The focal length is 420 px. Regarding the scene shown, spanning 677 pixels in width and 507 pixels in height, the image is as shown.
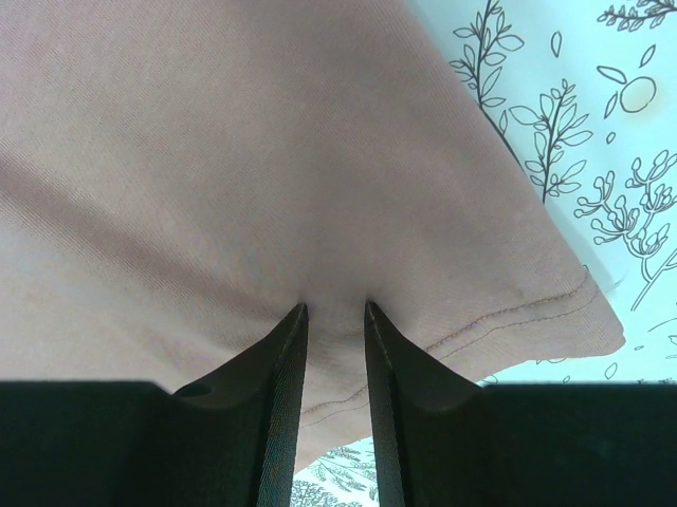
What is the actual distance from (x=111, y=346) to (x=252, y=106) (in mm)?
115

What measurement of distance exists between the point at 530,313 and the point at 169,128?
5.15 inches

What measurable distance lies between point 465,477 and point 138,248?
4.91 inches

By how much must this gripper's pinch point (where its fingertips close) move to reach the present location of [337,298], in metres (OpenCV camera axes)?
(0.001, -0.005, -0.001)

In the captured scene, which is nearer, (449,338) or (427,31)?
(427,31)

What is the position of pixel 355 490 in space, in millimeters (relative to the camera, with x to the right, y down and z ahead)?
(9, 128, 228)

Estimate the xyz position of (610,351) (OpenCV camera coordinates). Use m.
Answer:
(0.101, 0.035, 0.153)

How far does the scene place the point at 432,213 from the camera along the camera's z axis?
128mm

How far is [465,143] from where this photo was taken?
0.375 feet

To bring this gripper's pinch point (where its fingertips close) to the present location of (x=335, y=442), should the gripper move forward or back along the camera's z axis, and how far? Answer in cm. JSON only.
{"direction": "forward", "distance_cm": 4.8}

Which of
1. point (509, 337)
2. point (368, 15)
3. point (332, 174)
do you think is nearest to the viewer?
point (368, 15)

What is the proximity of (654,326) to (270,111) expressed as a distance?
0.160 meters

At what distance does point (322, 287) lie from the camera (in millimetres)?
146

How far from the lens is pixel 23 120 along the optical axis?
0.112m

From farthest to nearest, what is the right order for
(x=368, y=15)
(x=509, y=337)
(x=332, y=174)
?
(x=509, y=337)
(x=332, y=174)
(x=368, y=15)

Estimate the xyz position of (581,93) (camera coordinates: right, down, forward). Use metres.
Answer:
(0.064, -0.044, 0.109)

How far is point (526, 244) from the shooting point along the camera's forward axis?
13.1 cm

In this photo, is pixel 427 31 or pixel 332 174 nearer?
pixel 427 31

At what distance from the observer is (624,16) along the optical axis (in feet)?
0.324

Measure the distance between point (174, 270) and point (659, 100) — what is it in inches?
5.98

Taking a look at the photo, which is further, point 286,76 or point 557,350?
point 557,350

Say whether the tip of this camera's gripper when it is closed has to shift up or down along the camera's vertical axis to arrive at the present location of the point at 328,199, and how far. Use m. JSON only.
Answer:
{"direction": "up", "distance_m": 0.037}

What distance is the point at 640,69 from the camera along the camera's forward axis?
0.105 meters

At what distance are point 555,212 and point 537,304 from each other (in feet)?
0.109

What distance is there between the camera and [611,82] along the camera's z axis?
10.7 centimetres

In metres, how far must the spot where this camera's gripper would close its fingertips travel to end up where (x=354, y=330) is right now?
0.013

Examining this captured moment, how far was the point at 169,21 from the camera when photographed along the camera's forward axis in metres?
0.099
